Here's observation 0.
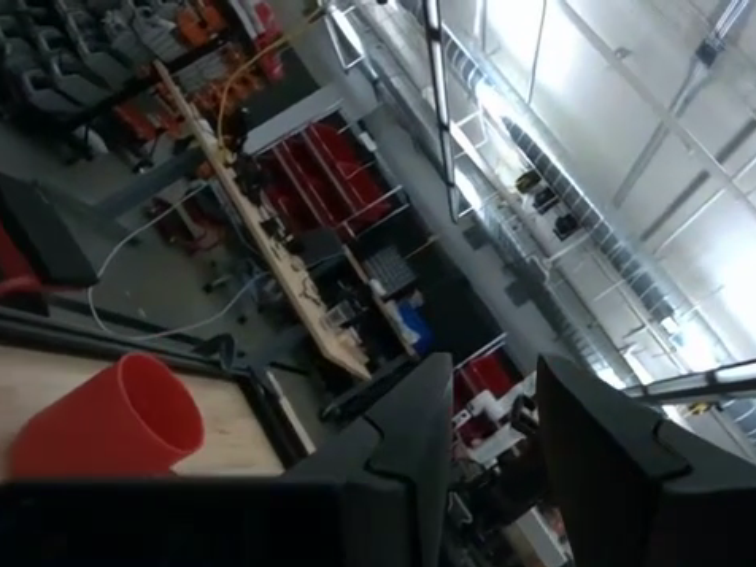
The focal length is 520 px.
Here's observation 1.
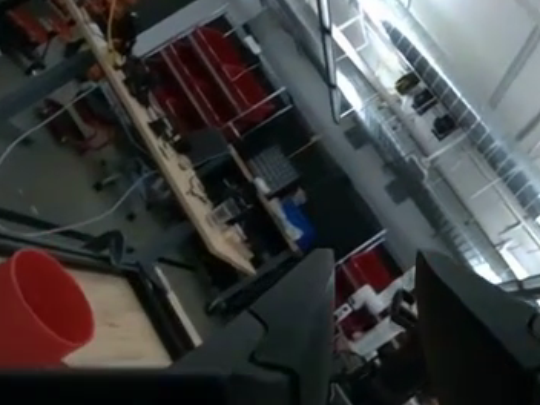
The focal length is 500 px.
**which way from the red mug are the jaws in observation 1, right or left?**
right

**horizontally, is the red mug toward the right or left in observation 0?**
left

